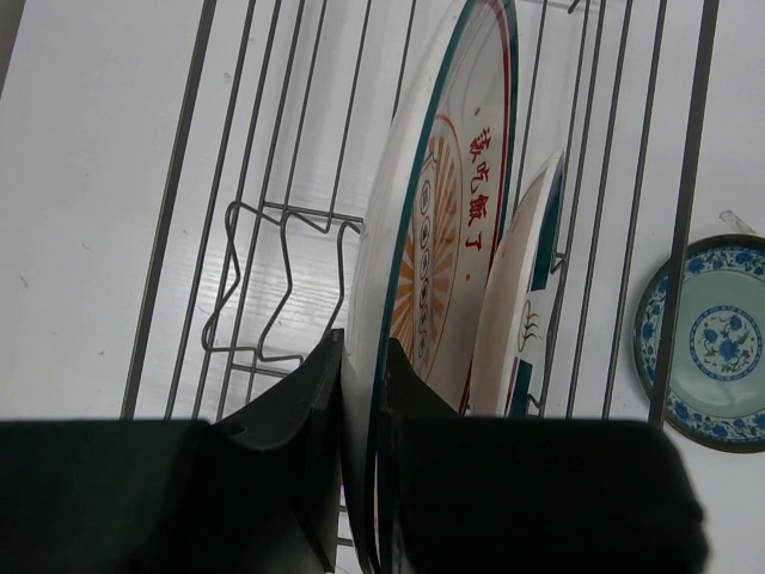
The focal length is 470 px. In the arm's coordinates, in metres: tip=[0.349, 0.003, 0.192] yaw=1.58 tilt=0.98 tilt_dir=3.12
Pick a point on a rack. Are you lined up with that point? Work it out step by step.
Rack: at (558, 266)
Where the gripper would land, going straight down: (361, 340)
Error right in the picture ~ 0.139 m
Error up in the picture ~ 0.053 m
Picture right, in the arm's axes = (cos(yaw), sin(yaw)) = (cos(1.58), sin(1.58)) = (-0.009, 1.000)
Picture up, in the arm's axes = (-sin(yaw), cos(yaw)) = (-1.000, -0.009)
Move = error right * picture right + error up * picture up = 0.139 * (-0.009, 1.000) + 0.053 * (-1.000, -0.009) = (-0.054, 0.139) m
New position = tip + move = (0.349, 0.003) + (-0.054, 0.139) = (0.295, 0.142) m
Distance to move = sqrt((-0.054)**2 + 0.139**2) = 0.149 m
Lined up (within 0.02 m)? 0.149 >= 0.02, so no
